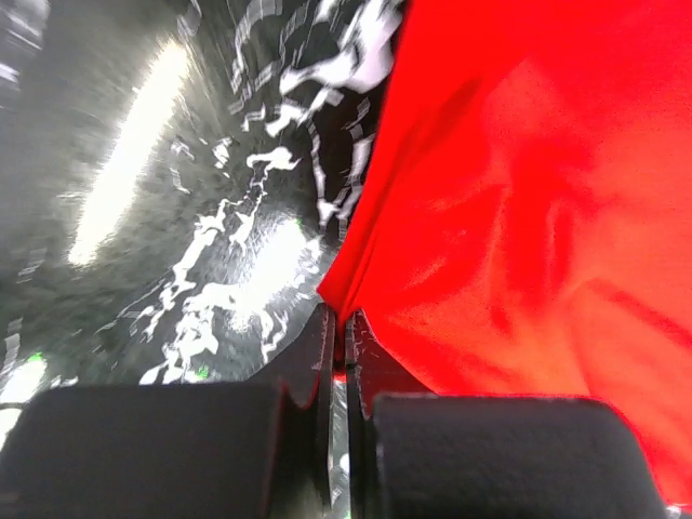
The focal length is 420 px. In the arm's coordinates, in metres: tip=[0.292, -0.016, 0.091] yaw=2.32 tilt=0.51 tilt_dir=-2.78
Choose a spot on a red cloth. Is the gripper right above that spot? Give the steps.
Red cloth: at (515, 256)
Where the gripper would land: (313, 241)
Offset right in the image ~ 0.096 m
Offset up in the image ~ -0.002 m
Image right, in the arm's axes = (cos(yaw), sin(yaw)) = (cos(2.32), sin(2.32)) = (-0.681, 0.732)
Image up, in the arm's axes = (-sin(yaw), cos(yaw)) = (-0.732, -0.681)
Move = offset right * image right + offset up * image up = 0.096 * (-0.681, 0.732) + (-0.002) * (-0.732, -0.681) = (-0.064, 0.072) m
Goal = tip + move = (0.292, -0.016) + (-0.064, 0.072) = (0.228, 0.056) m
Length of the move = sqrt((-0.064)**2 + 0.072**2) = 0.096 m
Lined up (within 0.02 m)? 0.096 >= 0.02, so no
